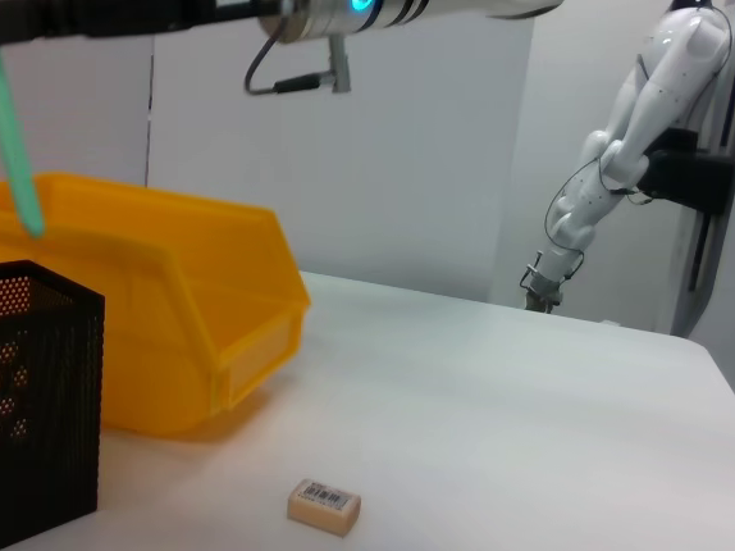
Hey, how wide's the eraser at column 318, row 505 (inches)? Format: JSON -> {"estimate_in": 0.8}
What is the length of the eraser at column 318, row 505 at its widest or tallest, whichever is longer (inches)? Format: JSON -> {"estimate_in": 1.3}
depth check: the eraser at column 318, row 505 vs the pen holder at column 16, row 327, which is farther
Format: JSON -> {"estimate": "eraser"}
